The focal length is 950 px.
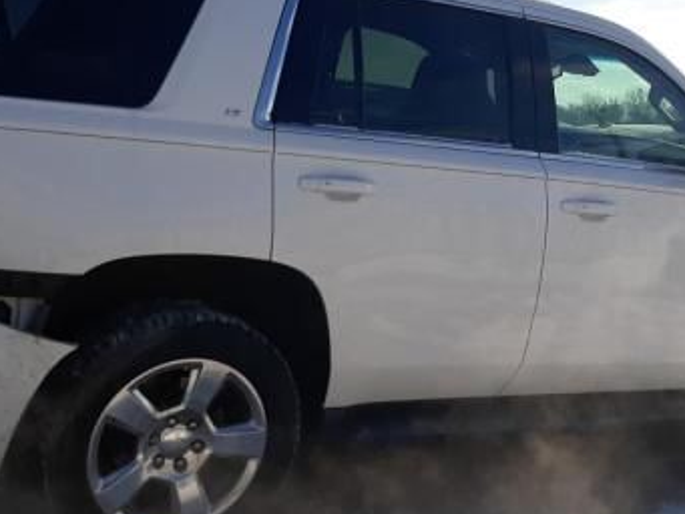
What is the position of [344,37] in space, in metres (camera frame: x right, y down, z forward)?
(0.01, -0.77, 3.33)

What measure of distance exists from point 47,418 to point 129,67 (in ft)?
3.62

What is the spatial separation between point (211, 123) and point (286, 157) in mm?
266

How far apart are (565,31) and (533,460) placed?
1.98 meters

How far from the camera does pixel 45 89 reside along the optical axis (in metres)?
2.82

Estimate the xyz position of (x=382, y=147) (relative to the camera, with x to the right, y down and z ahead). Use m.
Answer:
(0.14, -0.38, 3.28)

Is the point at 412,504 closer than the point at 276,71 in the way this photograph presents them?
No

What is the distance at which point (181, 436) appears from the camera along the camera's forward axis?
121 inches

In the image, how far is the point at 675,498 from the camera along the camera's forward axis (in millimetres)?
4167

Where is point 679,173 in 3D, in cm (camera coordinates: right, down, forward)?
(142, -35, 401)

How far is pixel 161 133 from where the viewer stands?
2.92 metres

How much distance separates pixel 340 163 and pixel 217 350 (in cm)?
74

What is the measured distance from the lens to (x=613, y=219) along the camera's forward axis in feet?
12.3

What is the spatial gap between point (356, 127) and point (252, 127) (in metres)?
0.41

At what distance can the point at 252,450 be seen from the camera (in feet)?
10.4

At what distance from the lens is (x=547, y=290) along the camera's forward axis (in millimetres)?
3617

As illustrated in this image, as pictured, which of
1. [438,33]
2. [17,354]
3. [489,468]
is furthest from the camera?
[489,468]

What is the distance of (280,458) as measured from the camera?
10.7ft

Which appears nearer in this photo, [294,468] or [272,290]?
[272,290]

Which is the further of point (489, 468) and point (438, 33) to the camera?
point (489, 468)

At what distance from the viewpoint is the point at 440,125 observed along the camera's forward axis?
3494mm

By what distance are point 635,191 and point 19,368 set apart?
242cm

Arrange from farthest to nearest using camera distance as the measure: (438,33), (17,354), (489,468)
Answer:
(489,468) > (438,33) > (17,354)
